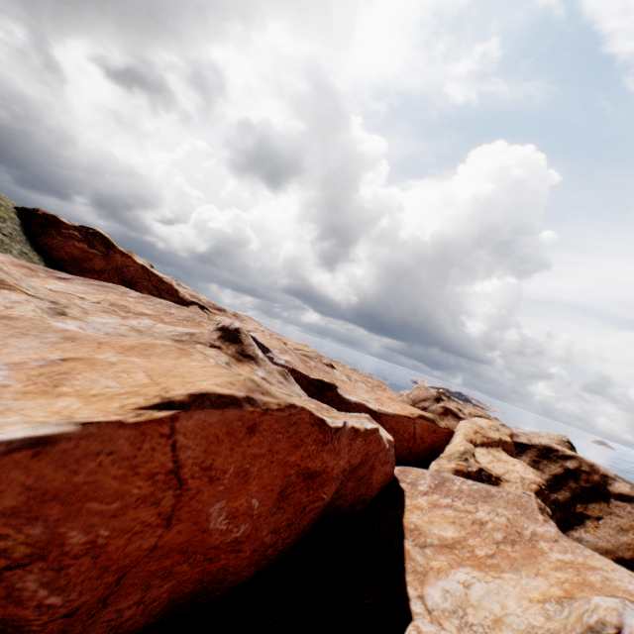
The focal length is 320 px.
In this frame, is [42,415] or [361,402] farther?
[361,402]

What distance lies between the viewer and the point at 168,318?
103 feet

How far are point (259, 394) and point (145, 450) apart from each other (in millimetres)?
3835

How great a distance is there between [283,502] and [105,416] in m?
8.48

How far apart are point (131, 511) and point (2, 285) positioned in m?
14.0

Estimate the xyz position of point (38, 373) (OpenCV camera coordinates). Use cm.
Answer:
(-724, 148, 823)

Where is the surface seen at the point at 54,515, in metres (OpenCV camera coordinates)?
(-5.09, 3.85, 6.15)

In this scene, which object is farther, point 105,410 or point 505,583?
point 505,583

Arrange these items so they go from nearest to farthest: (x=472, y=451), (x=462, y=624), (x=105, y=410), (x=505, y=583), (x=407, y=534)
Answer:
(x=105, y=410) < (x=462, y=624) < (x=505, y=583) < (x=407, y=534) < (x=472, y=451)

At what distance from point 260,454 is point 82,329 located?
1096cm

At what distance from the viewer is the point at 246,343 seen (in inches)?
1067

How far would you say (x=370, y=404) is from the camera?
33.6 m

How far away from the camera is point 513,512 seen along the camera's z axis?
744 inches

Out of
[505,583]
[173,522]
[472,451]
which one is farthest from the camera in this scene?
[472,451]

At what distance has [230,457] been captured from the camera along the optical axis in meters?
8.99

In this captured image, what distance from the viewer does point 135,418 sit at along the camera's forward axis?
7059 mm

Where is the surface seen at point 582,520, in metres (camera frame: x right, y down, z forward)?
(29.42, 22.52, 35.06)

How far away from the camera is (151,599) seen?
933 centimetres

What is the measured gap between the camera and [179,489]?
26.3 feet

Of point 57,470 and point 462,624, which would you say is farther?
point 462,624

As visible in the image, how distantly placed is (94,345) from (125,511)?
6.33 metres

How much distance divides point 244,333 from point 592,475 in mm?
42761

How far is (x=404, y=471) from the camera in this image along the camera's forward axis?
24.5m
